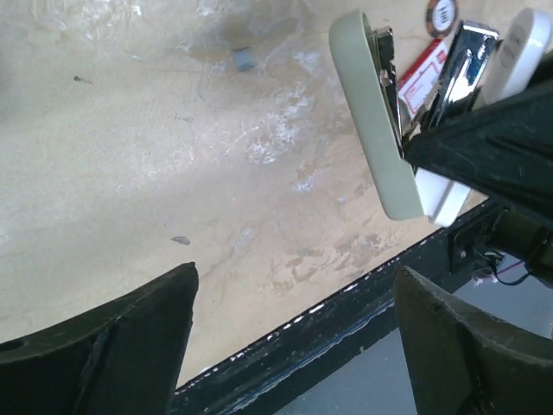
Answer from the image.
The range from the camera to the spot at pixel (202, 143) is 269 millimetres.
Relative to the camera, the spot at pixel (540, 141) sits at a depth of 136 millimetres.
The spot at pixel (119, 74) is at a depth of 229 millimetres.
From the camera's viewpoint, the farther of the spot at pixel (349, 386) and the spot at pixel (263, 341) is the spot at pixel (349, 386).
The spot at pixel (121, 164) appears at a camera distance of 249 millimetres.
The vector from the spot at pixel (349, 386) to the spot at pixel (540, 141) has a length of 423 millimetres.
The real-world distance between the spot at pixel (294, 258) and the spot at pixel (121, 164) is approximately 173 millimetres.
